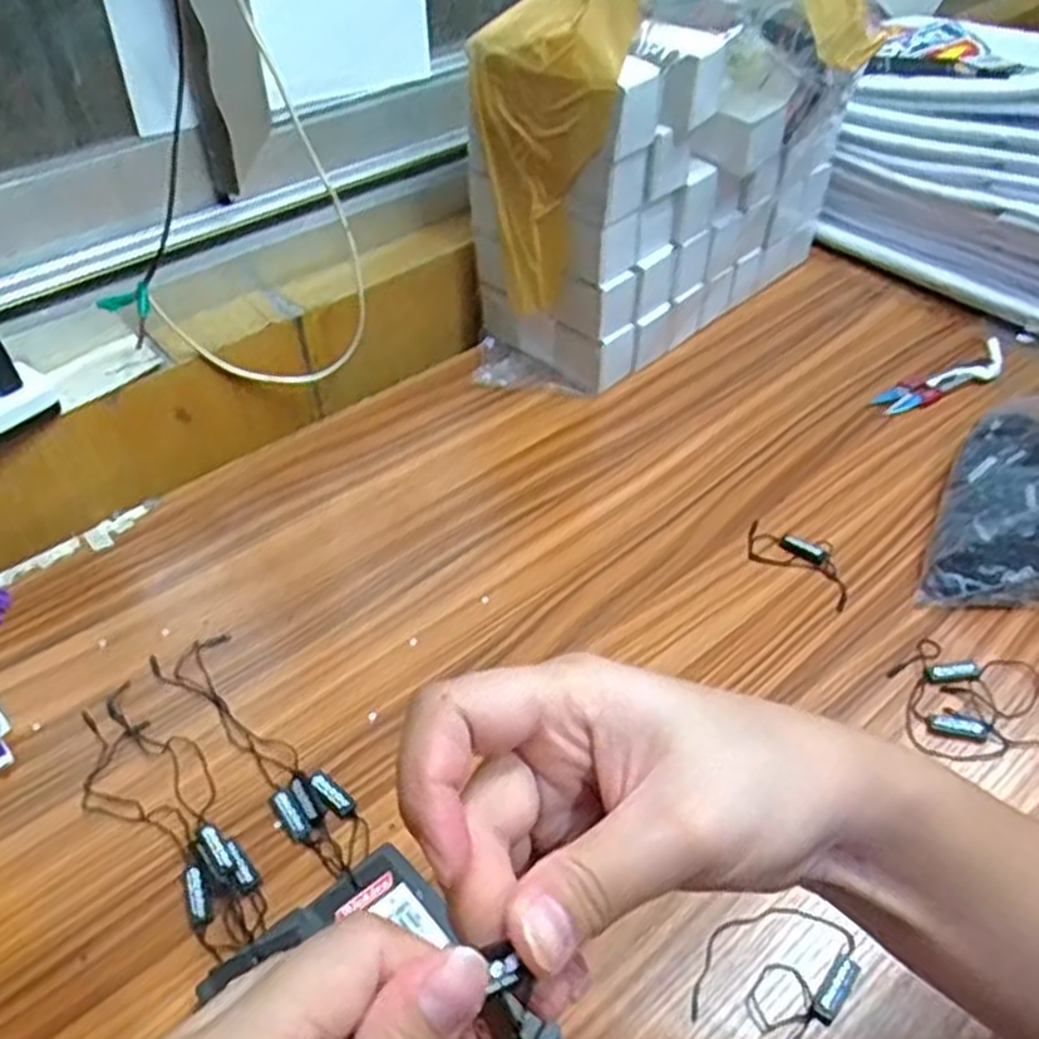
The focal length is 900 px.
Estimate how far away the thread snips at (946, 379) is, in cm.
66.0
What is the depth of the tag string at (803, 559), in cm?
54.3
